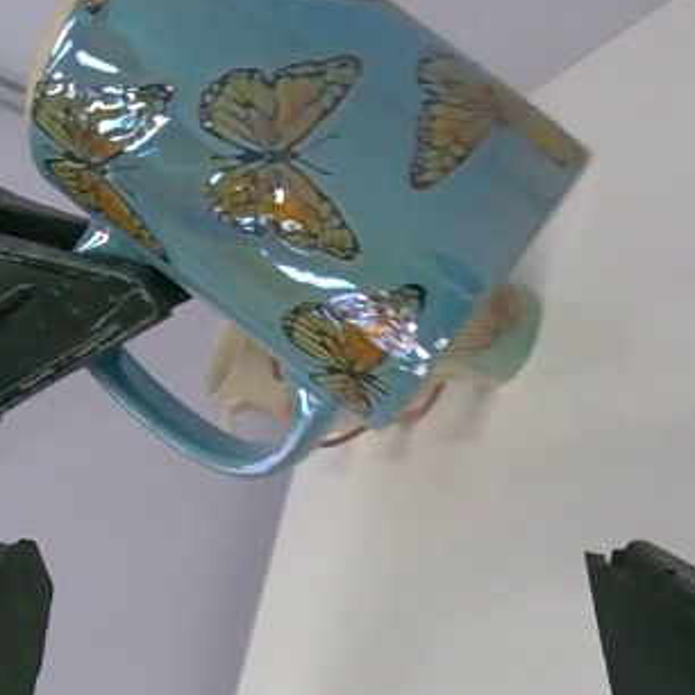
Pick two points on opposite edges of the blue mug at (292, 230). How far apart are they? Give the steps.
Actual size ~ 10.8 cm
Opposite edges: (44, 44), (447, 347)
Size in pixels = sqrt((447 - 44)**2 + (347 - 44)**2) = 504 px
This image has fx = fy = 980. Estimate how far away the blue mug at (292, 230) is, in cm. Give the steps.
Distance = focal length * actual size / size in pixels = 980 * 10.8 / 504 = 21.0 cm
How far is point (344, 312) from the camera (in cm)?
21.4
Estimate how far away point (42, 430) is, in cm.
96.3
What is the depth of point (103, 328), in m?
0.255
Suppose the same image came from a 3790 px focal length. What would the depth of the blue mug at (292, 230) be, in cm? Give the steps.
Distance = focal length * actual size / size in pixels = 3790 * 10.8 / 504 = 81.2 cm
